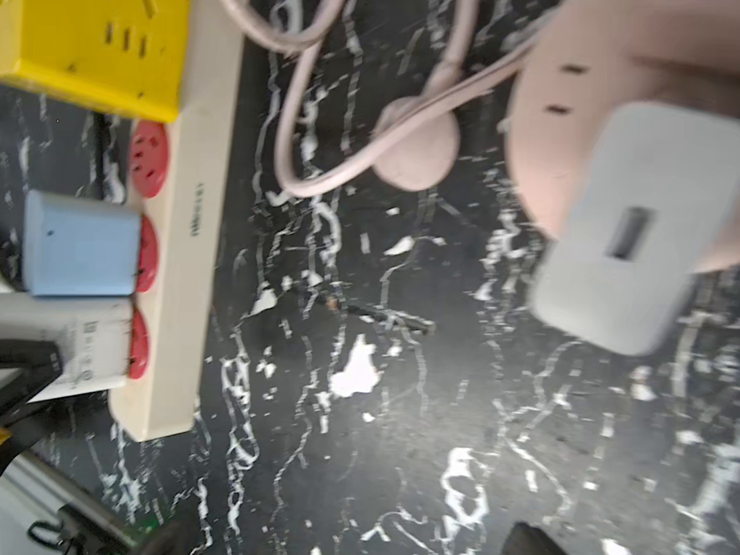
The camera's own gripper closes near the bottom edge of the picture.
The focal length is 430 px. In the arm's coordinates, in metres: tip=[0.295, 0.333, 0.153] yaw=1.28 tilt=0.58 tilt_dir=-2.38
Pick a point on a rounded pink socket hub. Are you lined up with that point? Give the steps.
Rounded pink socket hub: pixel (617, 46)
Where the gripper would land: (489, 363)
Gap right in the image: about 0.040 m
Gap up in the image: about 0.120 m
Image right, in the arm's axes = (cos(yaw), sin(yaw)) = (cos(1.28), sin(1.28)) = (0.287, 0.958)
Image up, in the arm's axes = (-sin(yaw), cos(yaw)) = (-0.958, 0.287)
Move = gap right * image right + gap up * image up = 0.040 * (0.287, 0.958) + 0.120 * (-0.958, 0.287) = (-0.103, 0.073) m
Target = tip + move = (0.295, 0.333) + (-0.103, 0.073) = (0.192, 0.406) m
Length of the move = sqrt((-0.103)^2 + 0.073^2) = 0.126 m
Lined up (within 0.02 m)? 0.126 >= 0.02, so no
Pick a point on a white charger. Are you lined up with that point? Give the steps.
White charger: pixel (637, 227)
Where the gripper would land: (489, 363)
Gap right in the image: about 0.049 m
Gap up in the image: about 0.065 m
Image right, in the arm's axes = (cos(yaw), sin(yaw)) = (cos(1.28), sin(1.28)) = (0.287, 0.958)
Image up, in the arm's axes = (-sin(yaw), cos(yaw)) = (-0.958, 0.287)
Move = gap right * image right + gap up * image up = 0.049 * (0.287, 0.958) + 0.065 * (-0.958, 0.287) = (-0.048, 0.066) m
Target = tip + move = (0.295, 0.333) + (-0.048, 0.066) = (0.247, 0.399) m
Length of the move = sqrt((-0.048)^2 + 0.066^2) = 0.082 m
Lined up (within 0.02 m)? 0.082 >= 0.02, so no
